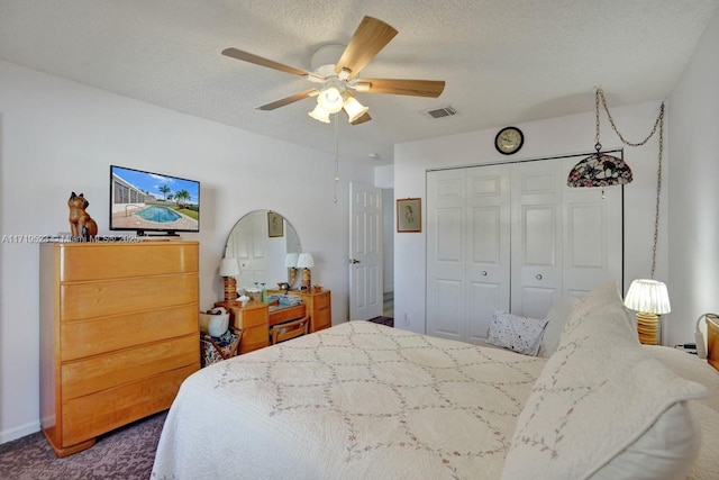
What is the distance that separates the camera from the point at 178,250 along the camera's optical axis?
2496mm

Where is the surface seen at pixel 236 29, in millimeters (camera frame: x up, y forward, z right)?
(1157, 1800, -678)

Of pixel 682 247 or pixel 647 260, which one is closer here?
pixel 682 247

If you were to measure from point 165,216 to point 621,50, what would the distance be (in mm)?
3494

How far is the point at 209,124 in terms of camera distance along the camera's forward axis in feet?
10.7

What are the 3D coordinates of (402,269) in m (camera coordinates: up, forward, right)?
(-0.38, 4.20, 0.56)

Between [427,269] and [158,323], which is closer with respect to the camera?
[158,323]

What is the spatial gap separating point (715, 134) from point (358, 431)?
224 centimetres

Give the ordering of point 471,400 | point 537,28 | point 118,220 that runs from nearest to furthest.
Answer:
point 471,400
point 537,28
point 118,220

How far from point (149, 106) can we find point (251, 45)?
4.79 feet

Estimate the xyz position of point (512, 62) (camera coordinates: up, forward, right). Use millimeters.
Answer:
(1160, 2135, 1002)

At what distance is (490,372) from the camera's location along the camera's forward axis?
1.61 meters

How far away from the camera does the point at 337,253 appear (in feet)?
15.5

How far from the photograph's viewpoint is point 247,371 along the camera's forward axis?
1.57 m

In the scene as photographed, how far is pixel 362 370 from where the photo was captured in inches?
64.5

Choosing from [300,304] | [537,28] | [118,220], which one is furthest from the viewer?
[300,304]

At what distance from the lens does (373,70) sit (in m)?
2.23

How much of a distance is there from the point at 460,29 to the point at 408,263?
2.79 m

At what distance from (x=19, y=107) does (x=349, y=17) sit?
2313 mm

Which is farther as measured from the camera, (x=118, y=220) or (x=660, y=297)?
(x=118, y=220)

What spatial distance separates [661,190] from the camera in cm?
284

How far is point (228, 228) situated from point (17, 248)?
61.4 inches

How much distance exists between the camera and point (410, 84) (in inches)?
73.2
